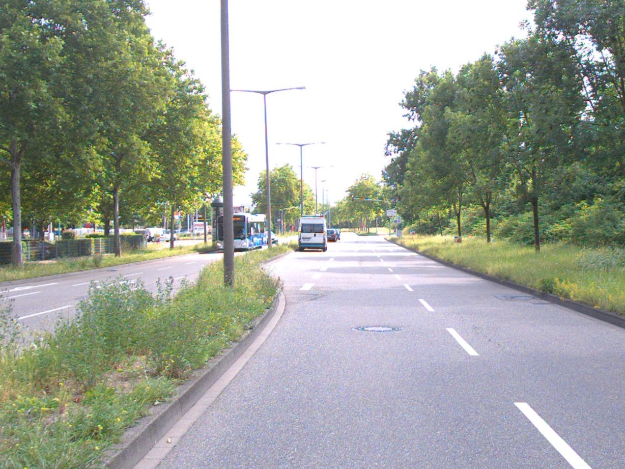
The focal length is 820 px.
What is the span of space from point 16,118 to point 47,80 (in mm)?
2368

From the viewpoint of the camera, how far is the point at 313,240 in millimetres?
62143

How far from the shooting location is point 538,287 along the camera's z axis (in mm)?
20717

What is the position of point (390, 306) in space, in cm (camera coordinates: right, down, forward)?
(166, 146, 1748)

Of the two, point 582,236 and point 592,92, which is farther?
point 582,236

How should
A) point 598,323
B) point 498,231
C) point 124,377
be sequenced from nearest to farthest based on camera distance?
point 124,377
point 598,323
point 498,231

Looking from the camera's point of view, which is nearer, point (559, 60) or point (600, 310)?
point (600, 310)

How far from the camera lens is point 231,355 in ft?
31.8

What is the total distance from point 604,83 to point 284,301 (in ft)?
41.2

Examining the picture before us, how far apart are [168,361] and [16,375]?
96.4 inches

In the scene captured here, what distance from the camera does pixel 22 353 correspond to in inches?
254

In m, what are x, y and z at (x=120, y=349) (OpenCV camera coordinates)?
(-1.83, 1.04, 8.03)

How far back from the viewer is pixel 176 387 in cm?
712

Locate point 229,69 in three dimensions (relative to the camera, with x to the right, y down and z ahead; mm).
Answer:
(-1867, -3560, 18812)

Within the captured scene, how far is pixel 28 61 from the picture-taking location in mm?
31830

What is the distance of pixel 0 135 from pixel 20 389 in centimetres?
3667

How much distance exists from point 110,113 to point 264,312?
25.1m

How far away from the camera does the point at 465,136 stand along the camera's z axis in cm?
3942

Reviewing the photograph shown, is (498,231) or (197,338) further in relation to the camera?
(498,231)

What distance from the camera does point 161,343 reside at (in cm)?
999

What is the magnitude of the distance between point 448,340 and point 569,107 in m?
15.0

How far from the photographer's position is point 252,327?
12.0 m

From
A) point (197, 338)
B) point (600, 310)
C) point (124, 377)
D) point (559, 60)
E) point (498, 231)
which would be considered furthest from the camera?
point (498, 231)
